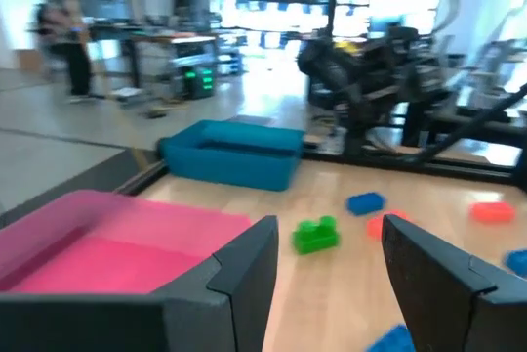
**Question:** Is the gripper going to be short of the small green studded brick even after moving 5 inches in the direction it points? (Y/N)
**Answer:** Y

**Question:** Q: in the tool frame, how should the end effector translate to align with the pink tray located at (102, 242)? Reply in plain English.
**Answer:** To face the pink tray head-on, the hand should translate 11.1 inches left and 6.9 inches down.

**Question:** Distance, please: fingertips to the blue block located at (365, 203). Reply in plain English.
**Answer:** The gap from the gripper tips to the blue block located at (365, 203) is around 17.4 inches.

**Question:** In the approach direction, what's the distance between the fingertips and the pink tray? Reply in plain English.
**Answer:** Depth-wise, along the approach, the pink tray lies in front of the fingers by 11.0 inches.

**Question:** In the wrist-mounted camera's picture, how far above or below the tool's aim does the small green studded brick appear? Reply in plain English.
**Answer:** In the gripper frame, the vertical correction needed to align with the small green studded brick is 6.7 inches down.

